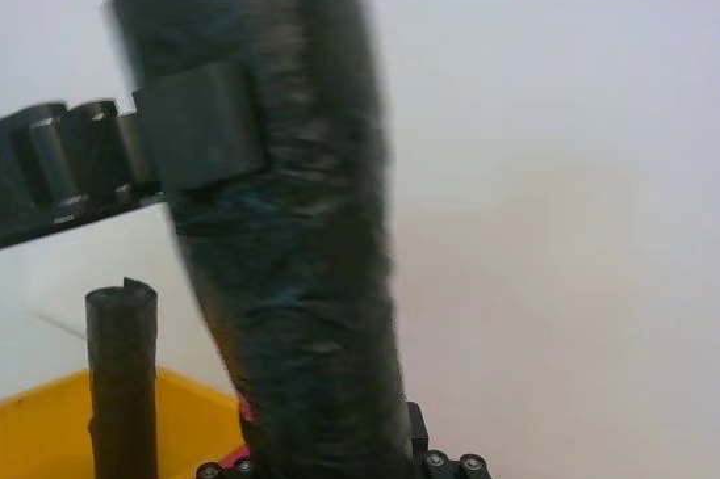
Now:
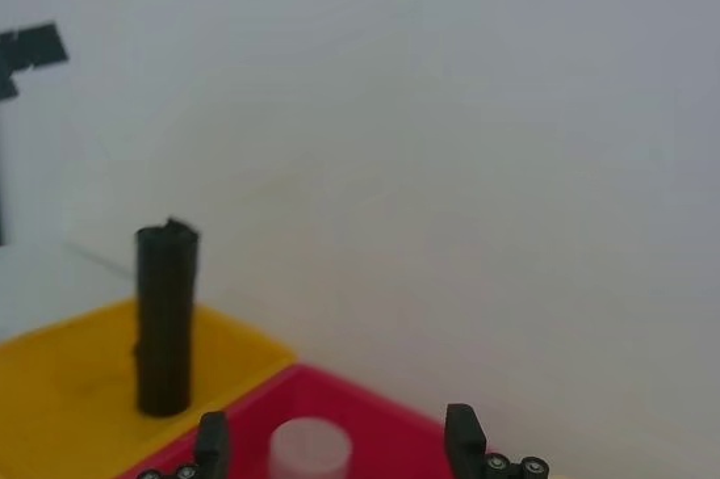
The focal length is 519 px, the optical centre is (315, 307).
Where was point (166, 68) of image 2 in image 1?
hidden
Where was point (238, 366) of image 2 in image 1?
[209, 436]
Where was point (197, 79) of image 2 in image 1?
hidden
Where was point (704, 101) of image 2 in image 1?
out of view
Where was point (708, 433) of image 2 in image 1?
out of view
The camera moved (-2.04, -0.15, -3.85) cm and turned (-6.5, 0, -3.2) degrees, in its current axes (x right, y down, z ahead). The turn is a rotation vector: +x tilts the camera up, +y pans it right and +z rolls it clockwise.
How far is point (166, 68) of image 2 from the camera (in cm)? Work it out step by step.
Same point in image 1: hidden, so can't triangulate
Depth: about 49.5 cm
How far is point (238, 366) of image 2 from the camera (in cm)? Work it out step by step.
Same point in image 1: (209, 436)
Lens distortion: small
Corrected for the turn = (209, 436) rotated by (6.5, 0, 3.2) degrees = (206, 369)
Disparity in x = 206 - 238 = -32 px
Pixels from centre = 206 - 315 = -109 px
Depth = (focal length * move right - pixels from centre * move ahead) / disparity = (519 * (-2.04) - (-109) * (-3.85)) / (-32) = (-1058.76 - 419.65) / (-32) = -1478.41 / (-32) = 46.2 cm
